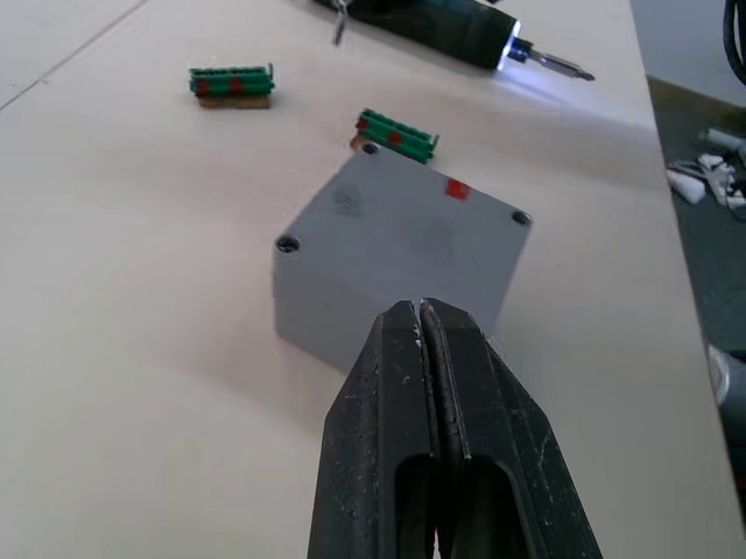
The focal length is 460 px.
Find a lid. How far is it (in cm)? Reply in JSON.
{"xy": [422, 223], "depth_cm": 15.6}
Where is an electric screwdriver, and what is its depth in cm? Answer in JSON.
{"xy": [449, 18], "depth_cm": 30.2}
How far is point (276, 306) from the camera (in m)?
0.156
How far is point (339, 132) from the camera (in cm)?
25.7
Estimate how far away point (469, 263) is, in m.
0.148
